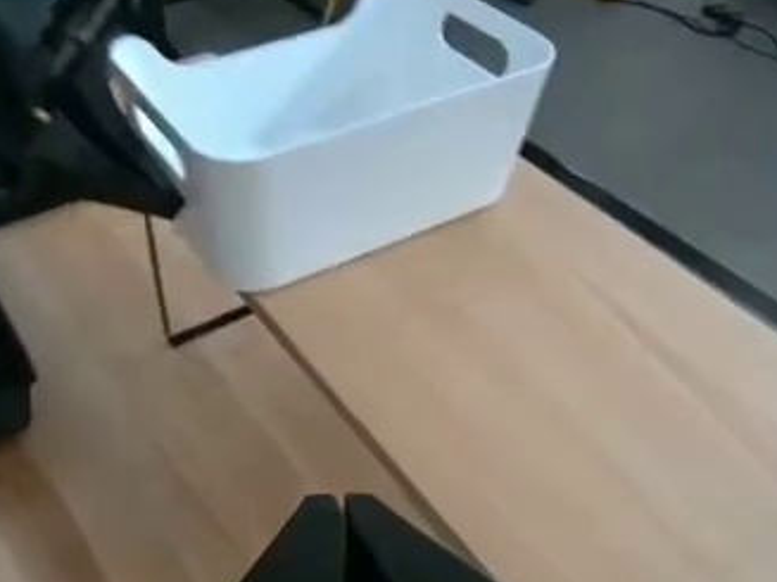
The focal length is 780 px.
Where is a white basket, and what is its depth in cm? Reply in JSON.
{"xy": [336, 138], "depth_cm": 34.4}
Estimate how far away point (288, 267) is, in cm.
38.7
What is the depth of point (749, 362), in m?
0.345
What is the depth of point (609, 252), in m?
0.402
